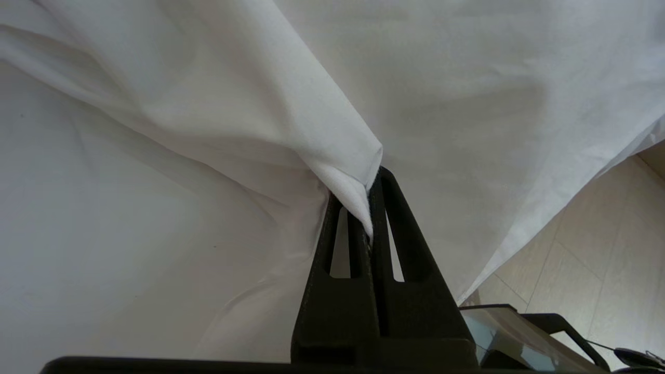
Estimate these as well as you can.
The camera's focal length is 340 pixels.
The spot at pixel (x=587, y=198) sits 108.8cm from the camera.
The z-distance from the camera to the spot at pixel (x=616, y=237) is 111.6cm.
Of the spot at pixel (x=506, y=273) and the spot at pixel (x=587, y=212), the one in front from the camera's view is the spot at pixel (x=506, y=273).
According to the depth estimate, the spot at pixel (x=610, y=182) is 116.5cm from the camera.
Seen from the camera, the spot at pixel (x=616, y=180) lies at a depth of 118.1cm.
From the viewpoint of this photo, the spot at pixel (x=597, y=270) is 103.8cm away.
